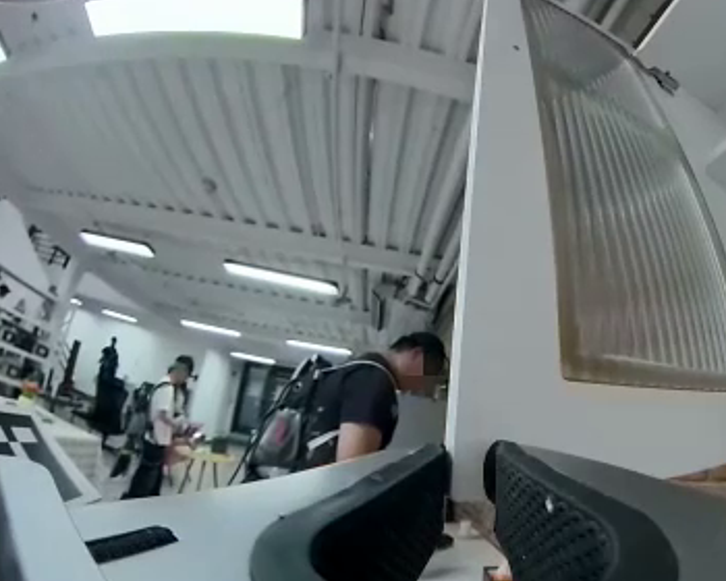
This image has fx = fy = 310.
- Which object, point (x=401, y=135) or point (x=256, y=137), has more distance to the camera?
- point (x=256, y=137)
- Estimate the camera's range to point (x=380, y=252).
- 3.08 m
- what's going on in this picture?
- a tilted view from a gripper shows a bright white workshop-like room with a couple of people wearing backpacks and a ribbed translucent panel on the right.
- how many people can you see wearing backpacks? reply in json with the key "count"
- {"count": 2}
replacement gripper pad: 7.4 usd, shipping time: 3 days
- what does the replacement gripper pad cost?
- 7.4 usd
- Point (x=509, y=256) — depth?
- 0.13 m
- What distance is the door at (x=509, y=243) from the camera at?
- 0.13 m
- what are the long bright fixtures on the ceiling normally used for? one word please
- lighting
